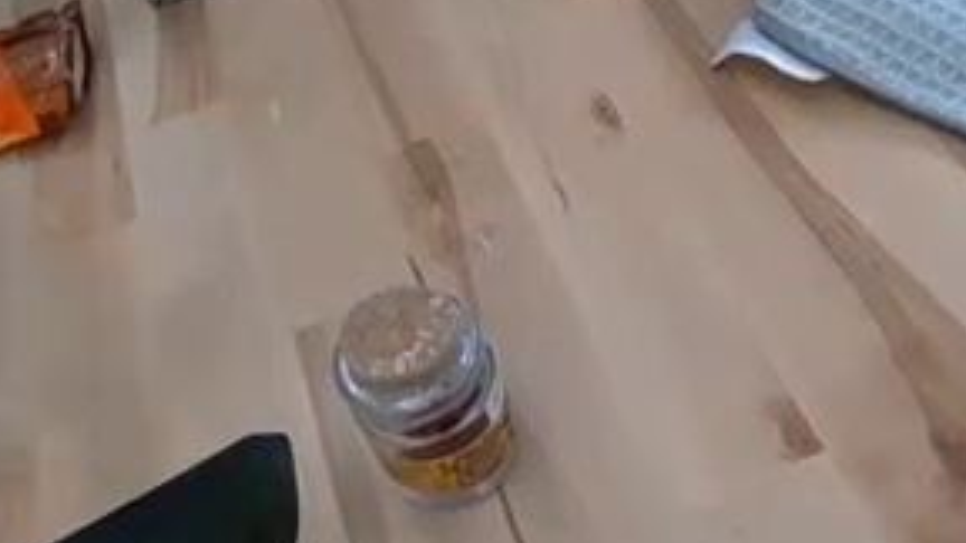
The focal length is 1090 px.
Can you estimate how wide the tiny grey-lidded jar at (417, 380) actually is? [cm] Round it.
Approx. 4 cm
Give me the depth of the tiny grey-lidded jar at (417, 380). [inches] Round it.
Approx. 11 in
